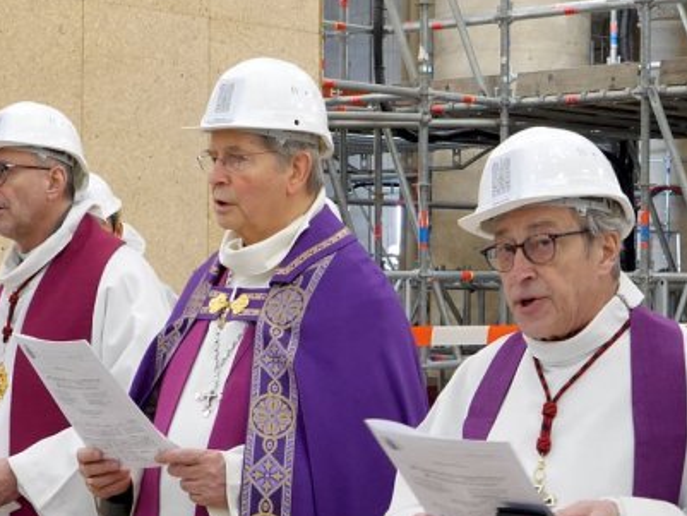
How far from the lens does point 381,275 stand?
159 inches

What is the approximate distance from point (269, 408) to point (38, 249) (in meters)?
1.06

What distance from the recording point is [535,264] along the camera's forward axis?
326 centimetres

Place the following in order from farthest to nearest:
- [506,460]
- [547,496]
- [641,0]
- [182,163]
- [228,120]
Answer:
[641,0] → [182,163] → [228,120] → [547,496] → [506,460]

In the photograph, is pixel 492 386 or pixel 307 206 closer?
pixel 492 386

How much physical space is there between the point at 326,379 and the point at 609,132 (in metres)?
10.9

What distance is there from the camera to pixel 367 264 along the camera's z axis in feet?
13.2

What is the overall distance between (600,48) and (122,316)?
651 inches

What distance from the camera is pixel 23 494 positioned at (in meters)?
4.36

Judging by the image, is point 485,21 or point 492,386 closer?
point 492,386

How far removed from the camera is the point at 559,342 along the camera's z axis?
130 inches

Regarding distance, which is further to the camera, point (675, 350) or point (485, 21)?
point (485, 21)

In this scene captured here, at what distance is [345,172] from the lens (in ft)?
50.8

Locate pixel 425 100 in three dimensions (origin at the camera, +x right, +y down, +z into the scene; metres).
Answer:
(0.62, -1.18, 12.63)

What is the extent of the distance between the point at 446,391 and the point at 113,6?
16.4 ft

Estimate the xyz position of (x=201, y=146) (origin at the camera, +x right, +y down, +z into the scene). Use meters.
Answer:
(-0.71, -0.56, 8.53)

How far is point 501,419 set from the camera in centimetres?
333

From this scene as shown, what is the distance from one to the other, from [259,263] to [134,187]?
4.30 m

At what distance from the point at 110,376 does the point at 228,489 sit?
1.59 ft

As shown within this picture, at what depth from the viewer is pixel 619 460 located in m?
3.16

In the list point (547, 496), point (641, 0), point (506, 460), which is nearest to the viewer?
point (506, 460)

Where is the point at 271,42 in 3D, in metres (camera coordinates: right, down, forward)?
(-0.37, -1.13, 8.87)

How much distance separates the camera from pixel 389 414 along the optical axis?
390cm
